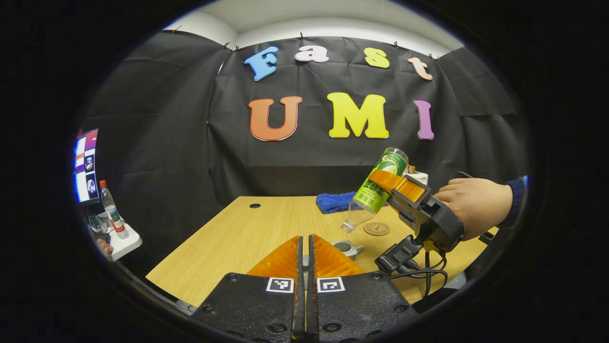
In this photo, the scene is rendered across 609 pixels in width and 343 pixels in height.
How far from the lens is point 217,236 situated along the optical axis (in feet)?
1.261

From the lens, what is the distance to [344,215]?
1.830ft

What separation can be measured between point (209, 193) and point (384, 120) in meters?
1.107

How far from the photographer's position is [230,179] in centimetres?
82.3

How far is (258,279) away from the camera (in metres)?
0.064

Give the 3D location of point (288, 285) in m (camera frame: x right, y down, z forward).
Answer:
(-0.008, 0.067, 0.061)

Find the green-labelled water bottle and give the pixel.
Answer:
(369, 198)

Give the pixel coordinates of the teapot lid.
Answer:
[305,260]

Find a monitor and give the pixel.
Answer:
(85, 164)

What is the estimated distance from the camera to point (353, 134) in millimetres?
746

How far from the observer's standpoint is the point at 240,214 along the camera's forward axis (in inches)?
22.22

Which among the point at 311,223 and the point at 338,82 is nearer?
the point at 311,223

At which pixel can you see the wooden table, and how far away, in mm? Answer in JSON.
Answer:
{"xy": [238, 238], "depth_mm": 388}

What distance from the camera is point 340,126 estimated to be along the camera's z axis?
750mm

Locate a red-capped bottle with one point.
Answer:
(113, 209)

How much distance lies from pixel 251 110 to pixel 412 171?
933 mm

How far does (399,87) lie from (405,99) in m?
0.103

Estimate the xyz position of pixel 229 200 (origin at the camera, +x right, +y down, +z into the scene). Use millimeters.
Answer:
(-454, 176, 837)

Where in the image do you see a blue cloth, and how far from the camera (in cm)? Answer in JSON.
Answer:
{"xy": [335, 202], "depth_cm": 59.5}

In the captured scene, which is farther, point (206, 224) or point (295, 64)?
point (295, 64)

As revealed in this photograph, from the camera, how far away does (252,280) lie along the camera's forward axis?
6.2 cm

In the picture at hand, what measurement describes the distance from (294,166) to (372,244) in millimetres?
564

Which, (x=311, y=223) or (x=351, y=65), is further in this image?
(x=351, y=65)
